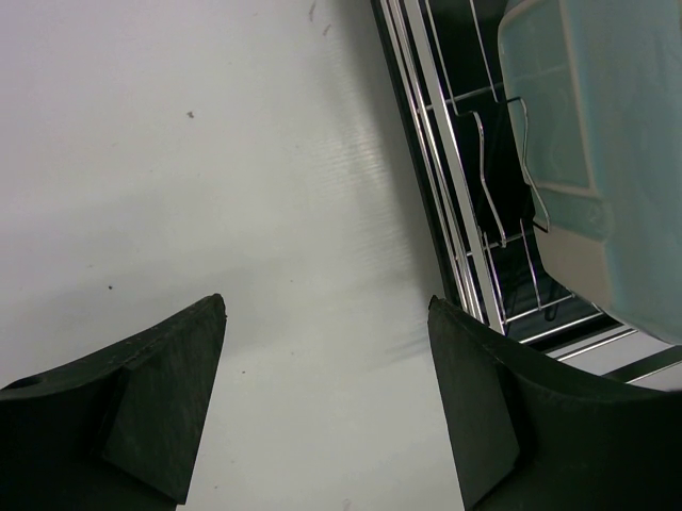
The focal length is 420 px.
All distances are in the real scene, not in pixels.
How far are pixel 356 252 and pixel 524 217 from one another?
0.436ft

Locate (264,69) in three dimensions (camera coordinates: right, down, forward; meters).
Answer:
(-0.061, -0.141, 0.315)

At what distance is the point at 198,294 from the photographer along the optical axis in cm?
33.7

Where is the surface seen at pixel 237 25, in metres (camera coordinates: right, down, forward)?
(-0.080, -0.171, 0.307)

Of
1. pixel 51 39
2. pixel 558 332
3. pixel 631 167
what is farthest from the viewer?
pixel 558 332

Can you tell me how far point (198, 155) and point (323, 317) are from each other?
0.16 metres

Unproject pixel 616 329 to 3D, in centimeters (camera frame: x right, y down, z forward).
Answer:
(23.5, 6.4, 35.8)

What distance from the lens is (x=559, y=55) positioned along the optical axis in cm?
19.5

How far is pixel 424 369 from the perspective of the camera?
1.239 feet

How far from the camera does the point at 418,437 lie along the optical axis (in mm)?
389

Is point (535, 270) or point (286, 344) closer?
point (535, 270)

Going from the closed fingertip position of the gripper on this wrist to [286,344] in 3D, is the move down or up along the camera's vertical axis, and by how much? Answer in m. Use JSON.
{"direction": "down", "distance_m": 0.057}

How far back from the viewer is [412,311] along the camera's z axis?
36.6 centimetres

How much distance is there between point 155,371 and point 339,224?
0.26 m

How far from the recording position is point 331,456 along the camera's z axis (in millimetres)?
380

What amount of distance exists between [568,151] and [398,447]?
299mm

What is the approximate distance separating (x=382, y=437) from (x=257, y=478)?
0.389ft

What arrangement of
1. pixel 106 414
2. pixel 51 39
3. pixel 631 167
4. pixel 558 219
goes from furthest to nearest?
pixel 51 39, pixel 558 219, pixel 631 167, pixel 106 414

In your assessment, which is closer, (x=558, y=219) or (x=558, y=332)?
(x=558, y=219)

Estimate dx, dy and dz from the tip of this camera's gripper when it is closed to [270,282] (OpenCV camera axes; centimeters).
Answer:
(-5.5, 0.3, 19.5)

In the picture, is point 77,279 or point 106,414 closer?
point 106,414

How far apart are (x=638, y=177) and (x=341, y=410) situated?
290 millimetres

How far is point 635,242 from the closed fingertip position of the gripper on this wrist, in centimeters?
15.1

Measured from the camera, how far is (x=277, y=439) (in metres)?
0.37

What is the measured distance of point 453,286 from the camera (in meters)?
0.33

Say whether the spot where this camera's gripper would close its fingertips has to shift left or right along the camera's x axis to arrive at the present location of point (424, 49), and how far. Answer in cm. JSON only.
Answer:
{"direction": "right", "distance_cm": 4.5}

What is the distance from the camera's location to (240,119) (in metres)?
0.32
